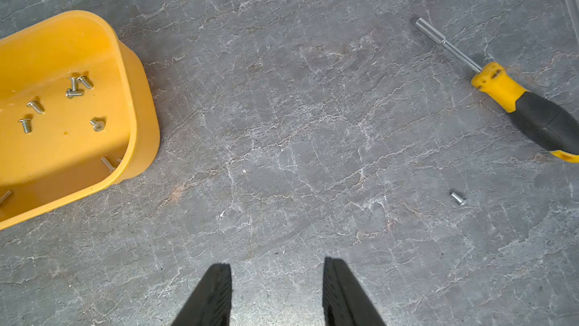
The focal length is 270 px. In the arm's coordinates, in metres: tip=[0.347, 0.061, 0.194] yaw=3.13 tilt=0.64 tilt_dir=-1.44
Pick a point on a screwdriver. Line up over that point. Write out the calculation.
Screwdriver: at (538, 116)
Going straight down, the gripper lands at: (297, 217)
Offset right in the image ≈ 0.215 m
Offset up in the image ≈ 0.086 m
Image right, in the arm's axes = (cos(yaw), sin(yaw)) = (cos(3.13), sin(3.13)) = (-1.000, 0.012)
Image up, in the arm's axes = (-sin(yaw), cos(yaw)) = (-0.012, -1.000)
Move = offset right × image right + offset up × image up = 0.215 × (-1.000, 0.012) + 0.086 × (-0.012, -1.000) = (-0.216, -0.083) m
Target = tip + move = (0.347, 0.061) + (-0.216, -0.083) = (0.131, -0.022) m
Length of the move = √((-0.216)² + (-0.083)²) = 0.231 m
Already lined up (within 0.02 m)? 0.231 ≥ 0.02, so no
